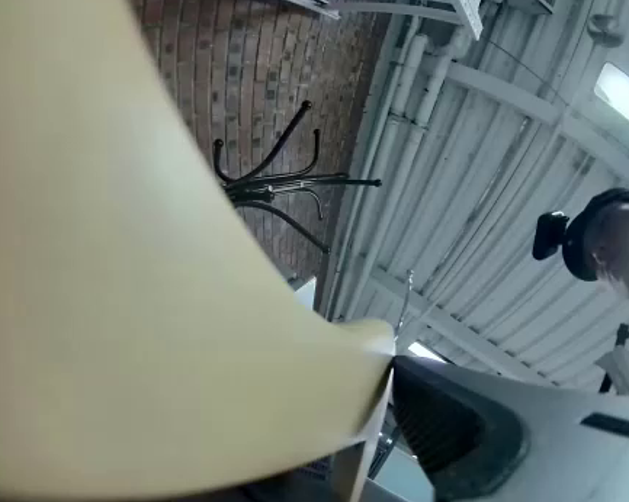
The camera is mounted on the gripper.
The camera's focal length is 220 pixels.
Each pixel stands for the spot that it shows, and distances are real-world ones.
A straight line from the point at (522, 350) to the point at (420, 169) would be 202 cm long.
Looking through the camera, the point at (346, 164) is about 154 cm away.
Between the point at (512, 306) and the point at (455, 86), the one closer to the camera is the point at (455, 86).
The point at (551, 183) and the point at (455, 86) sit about 93 cm from each other.
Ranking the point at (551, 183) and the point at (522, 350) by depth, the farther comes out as the point at (522, 350).
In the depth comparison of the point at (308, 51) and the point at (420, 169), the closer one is the point at (308, 51).
